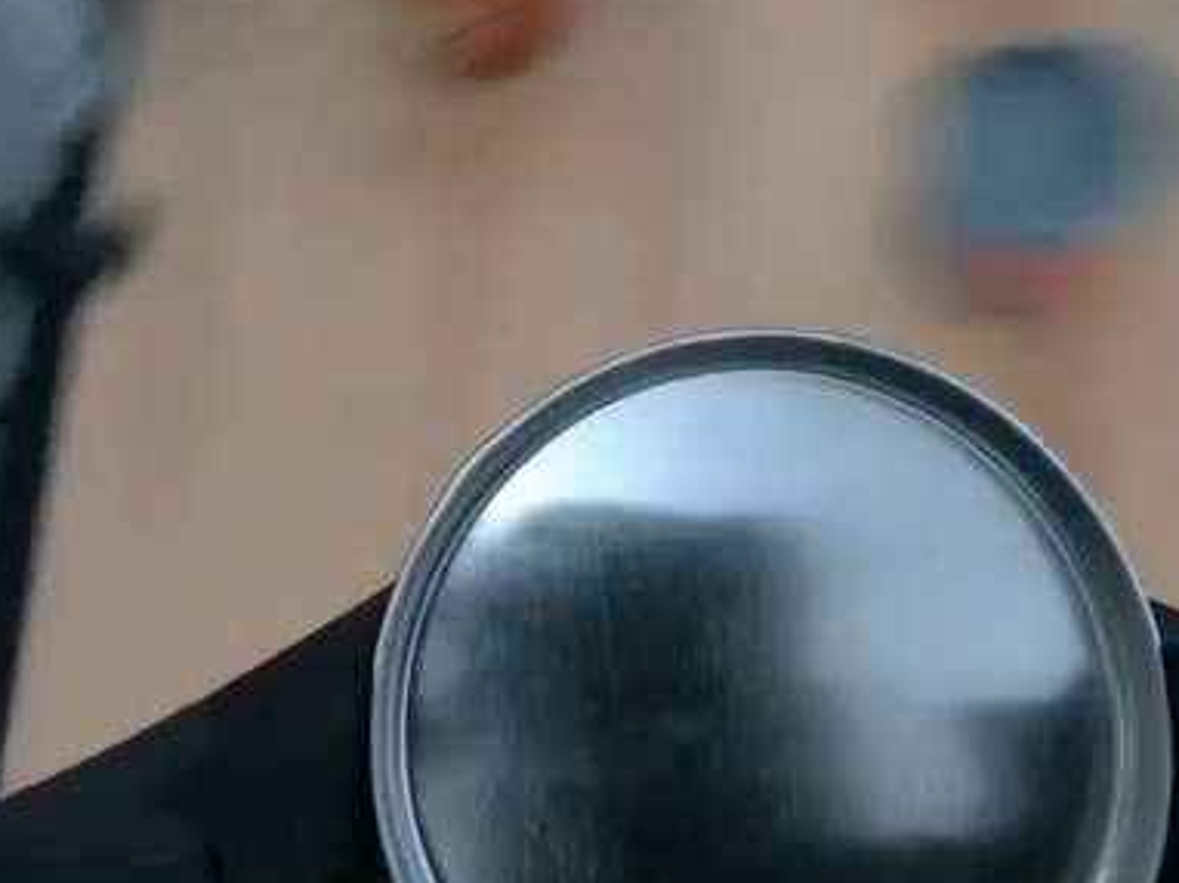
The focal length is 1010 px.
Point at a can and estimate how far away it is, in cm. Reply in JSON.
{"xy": [773, 761], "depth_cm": 8.6}
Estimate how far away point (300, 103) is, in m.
0.360
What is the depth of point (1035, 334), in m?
0.309
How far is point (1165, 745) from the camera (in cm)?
8.3
